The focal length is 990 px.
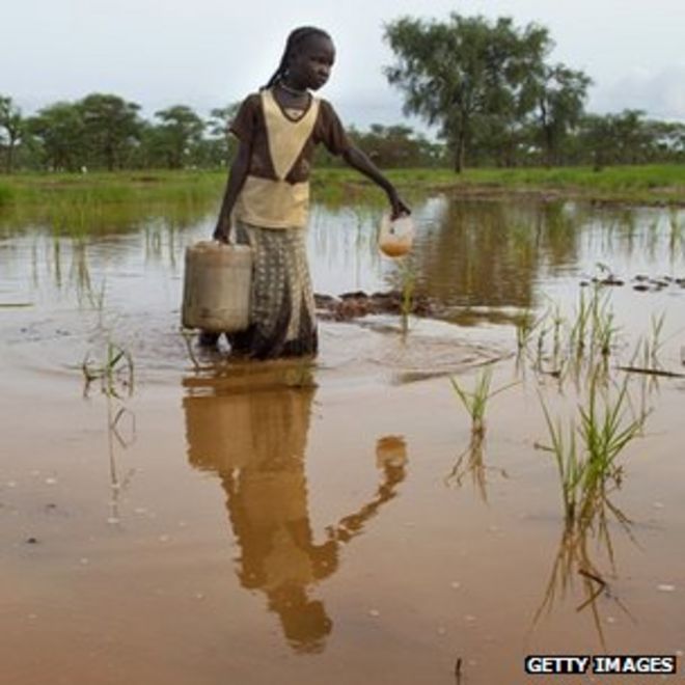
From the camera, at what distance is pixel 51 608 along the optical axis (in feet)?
6.81

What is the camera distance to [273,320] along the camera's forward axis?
4590 mm

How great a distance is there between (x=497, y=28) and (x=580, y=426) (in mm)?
36405

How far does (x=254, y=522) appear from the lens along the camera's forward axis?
259 cm

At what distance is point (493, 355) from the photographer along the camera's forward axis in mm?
4816

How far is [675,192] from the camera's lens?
21406mm

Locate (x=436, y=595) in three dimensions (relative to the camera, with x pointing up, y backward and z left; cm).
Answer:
(-56, -217, -21)

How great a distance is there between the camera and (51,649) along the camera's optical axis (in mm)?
1916

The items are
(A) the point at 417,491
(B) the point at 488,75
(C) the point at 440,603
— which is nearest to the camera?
(C) the point at 440,603

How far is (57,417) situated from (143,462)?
0.66 metres

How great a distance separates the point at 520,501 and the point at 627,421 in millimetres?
1030

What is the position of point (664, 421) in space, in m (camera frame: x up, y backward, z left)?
(-0.29, -3.56, -1.17)

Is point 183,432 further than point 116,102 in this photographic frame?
No

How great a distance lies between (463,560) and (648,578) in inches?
16.7

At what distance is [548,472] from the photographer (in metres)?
2.98

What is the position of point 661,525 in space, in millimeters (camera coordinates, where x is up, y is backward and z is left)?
(-478, -2570, -832)

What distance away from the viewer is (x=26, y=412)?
11.8 ft

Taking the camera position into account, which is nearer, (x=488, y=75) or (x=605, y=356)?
(x=605, y=356)

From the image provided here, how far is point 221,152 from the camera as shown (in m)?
49.8

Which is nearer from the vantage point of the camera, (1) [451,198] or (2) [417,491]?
(2) [417,491]

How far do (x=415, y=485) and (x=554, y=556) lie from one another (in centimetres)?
61

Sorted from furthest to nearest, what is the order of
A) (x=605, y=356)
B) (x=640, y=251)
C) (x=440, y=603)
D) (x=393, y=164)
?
(x=393, y=164) > (x=640, y=251) > (x=605, y=356) > (x=440, y=603)

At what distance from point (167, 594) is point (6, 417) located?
163 centimetres
